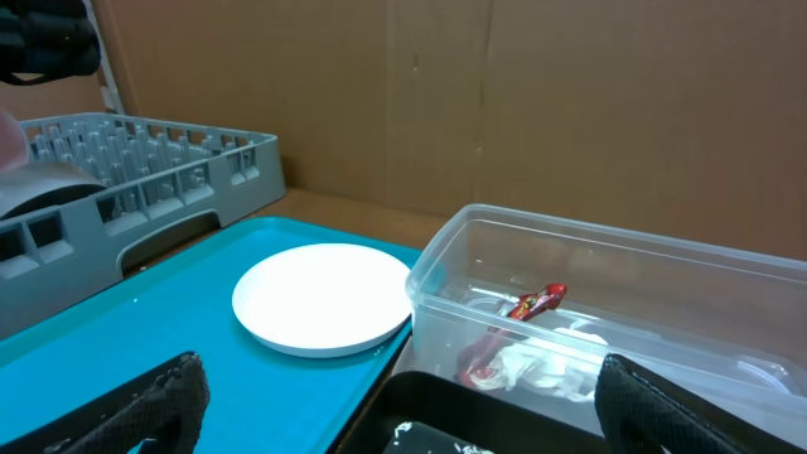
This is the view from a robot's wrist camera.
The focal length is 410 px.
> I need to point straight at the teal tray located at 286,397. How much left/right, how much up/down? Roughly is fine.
Correction is 9cm to the left and 18cm down.
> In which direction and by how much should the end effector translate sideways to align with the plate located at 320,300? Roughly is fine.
About 8cm to the left, I think.
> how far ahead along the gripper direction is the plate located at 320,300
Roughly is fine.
28cm ahead.
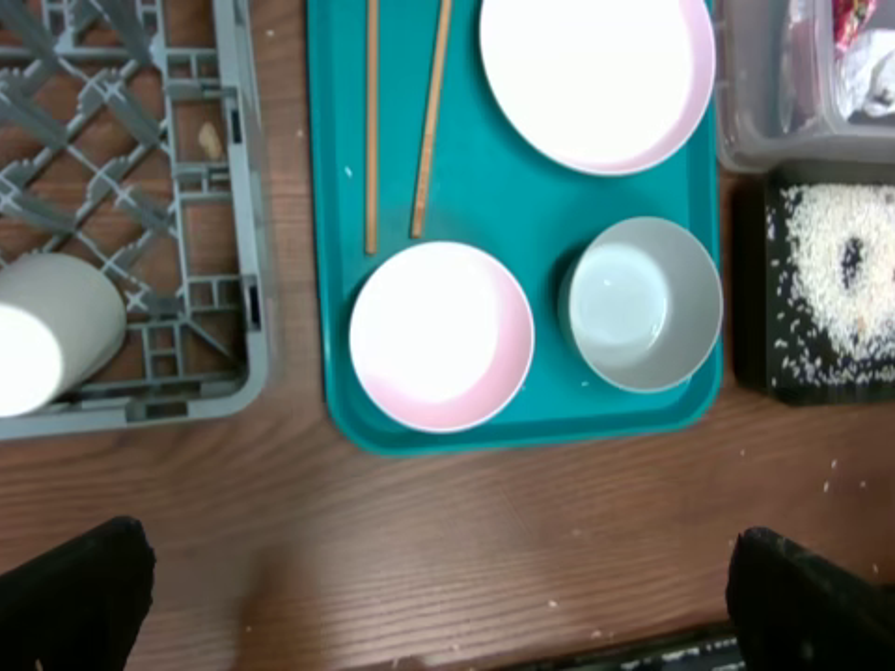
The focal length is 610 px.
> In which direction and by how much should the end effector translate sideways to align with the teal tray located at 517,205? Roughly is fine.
About 5cm to the right, I think.
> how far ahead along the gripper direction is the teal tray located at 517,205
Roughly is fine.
37cm ahead.
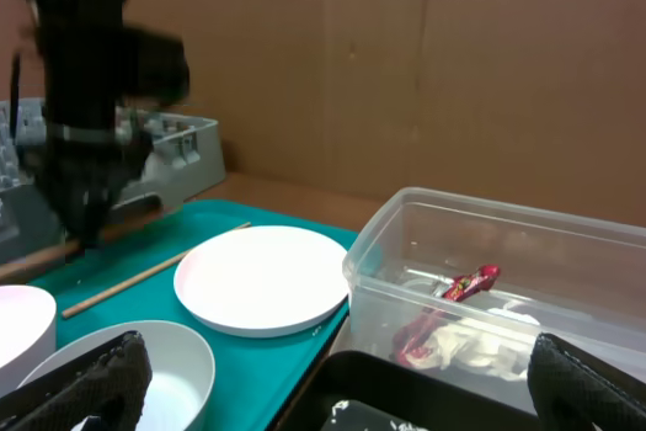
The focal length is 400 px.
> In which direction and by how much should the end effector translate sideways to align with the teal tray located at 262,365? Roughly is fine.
About 6cm to the left, I think.
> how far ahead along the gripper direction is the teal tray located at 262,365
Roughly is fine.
17cm ahead.
